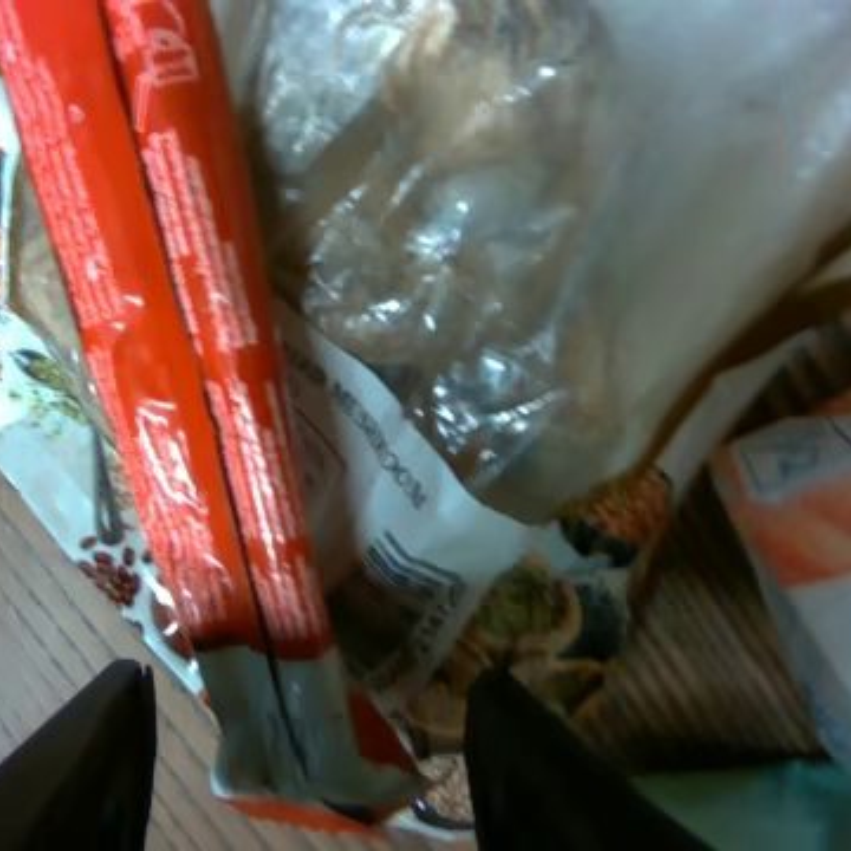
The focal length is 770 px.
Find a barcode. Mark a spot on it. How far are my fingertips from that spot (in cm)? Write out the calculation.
Where the fingertips would meet: pixel (315, 703), depth ~ 9.5 cm
Barcode: pixel (395, 601), depth ~ 9.5 cm
Forward = object depth - fingertip depth = 9.5 - 9.5 = 0.0 cm
Right of the fingertips ~ 1.0 cm
Down from the fingertips ~ -1.3 cm
Straight-line distance = sqrt(forward**2 + right**2 + down**2) = sqrt(0.0**2 + 1.0**2 + (-1.3)**2) = 1.6 cm
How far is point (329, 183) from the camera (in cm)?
9.2
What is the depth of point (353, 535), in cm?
9.5
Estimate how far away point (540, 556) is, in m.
0.093
